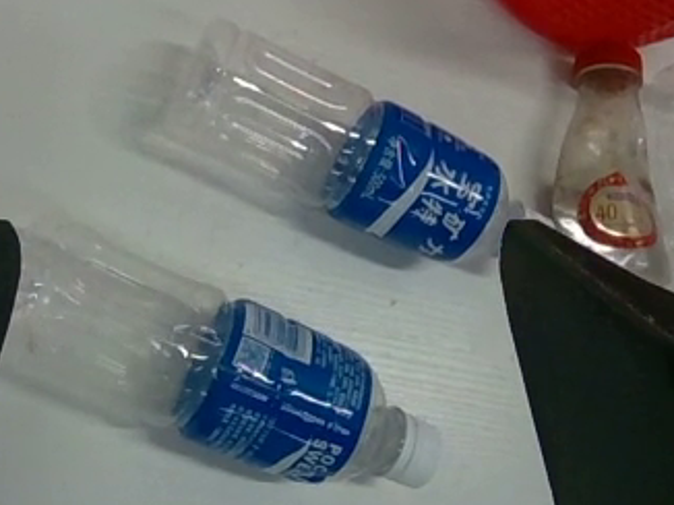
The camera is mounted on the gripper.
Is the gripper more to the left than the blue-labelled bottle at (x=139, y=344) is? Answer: No
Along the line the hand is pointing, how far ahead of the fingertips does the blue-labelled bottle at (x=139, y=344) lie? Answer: About 8.3cm
